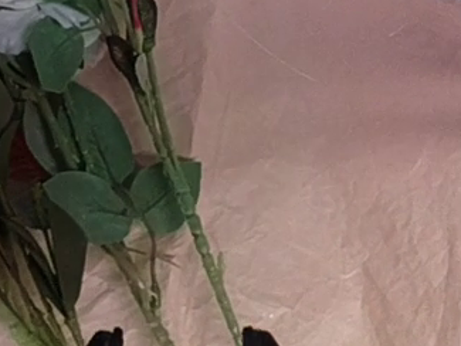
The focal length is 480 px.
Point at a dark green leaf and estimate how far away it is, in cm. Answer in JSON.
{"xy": [54, 46], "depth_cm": 20.2}
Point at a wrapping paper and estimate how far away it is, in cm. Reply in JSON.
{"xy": [373, 124], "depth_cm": 24.1}
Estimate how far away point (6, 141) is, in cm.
17.7
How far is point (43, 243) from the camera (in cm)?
17.5
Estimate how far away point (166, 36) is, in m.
0.261
